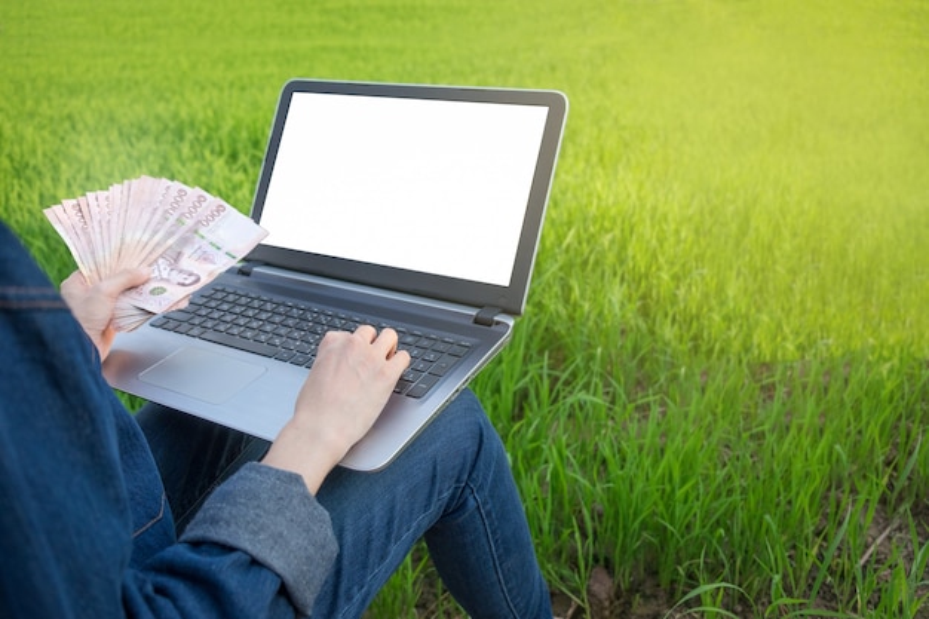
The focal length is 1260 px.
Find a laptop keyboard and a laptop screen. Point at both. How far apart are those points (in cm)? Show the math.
Laptop keyboard: pixel (303, 334), depth ≈ 132.9 cm
Laptop screen: pixel (405, 178), depth ≈ 143.0 cm
Difference across the image ≈ 20.4 cm
Depth difference = 143.0 − 132.9 = 10.1 cm
Straight-line distance = √(difference across the image² + depth difference²) = √(20.4² + 10.1²) = 22.8 cm
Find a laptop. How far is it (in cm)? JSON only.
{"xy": [367, 253], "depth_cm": 143.7}
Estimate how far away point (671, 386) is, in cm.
171.4
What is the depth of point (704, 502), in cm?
147.9
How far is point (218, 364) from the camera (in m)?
1.29
